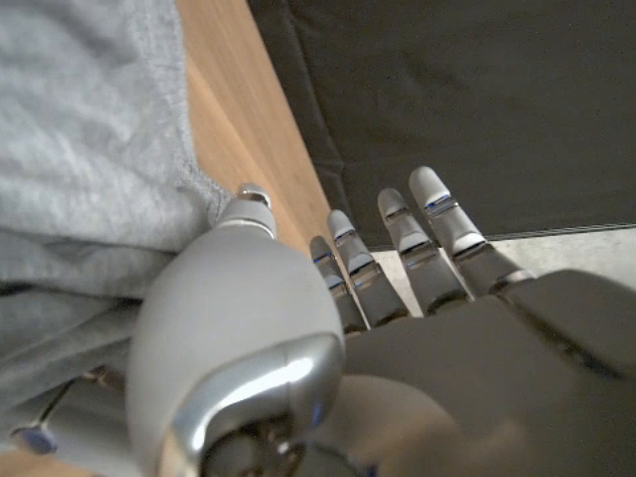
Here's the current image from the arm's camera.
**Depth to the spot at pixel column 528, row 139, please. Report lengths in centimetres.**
roughly 52 centimetres

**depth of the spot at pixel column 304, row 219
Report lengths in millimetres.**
roughly 532 millimetres

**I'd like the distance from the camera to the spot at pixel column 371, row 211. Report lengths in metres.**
roughly 0.74 metres

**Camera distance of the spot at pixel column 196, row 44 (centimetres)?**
roughly 27 centimetres

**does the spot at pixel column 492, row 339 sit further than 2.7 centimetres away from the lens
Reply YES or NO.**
YES

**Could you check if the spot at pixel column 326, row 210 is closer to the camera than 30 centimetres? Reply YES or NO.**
NO

